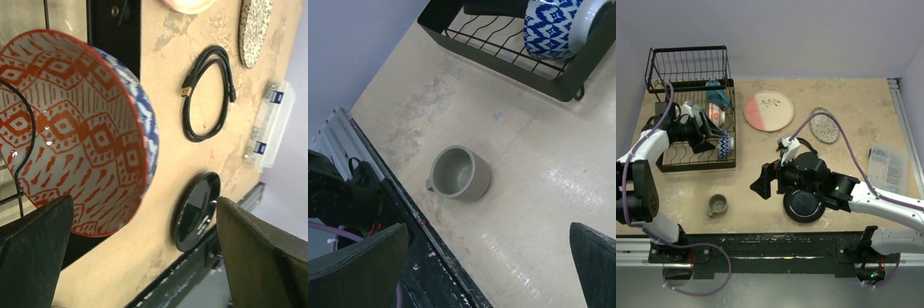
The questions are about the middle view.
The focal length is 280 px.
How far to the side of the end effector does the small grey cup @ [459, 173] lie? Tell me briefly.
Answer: Looks like 3.8 cm to the left.
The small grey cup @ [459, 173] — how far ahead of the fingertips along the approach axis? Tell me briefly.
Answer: Approx. 18.6 cm.
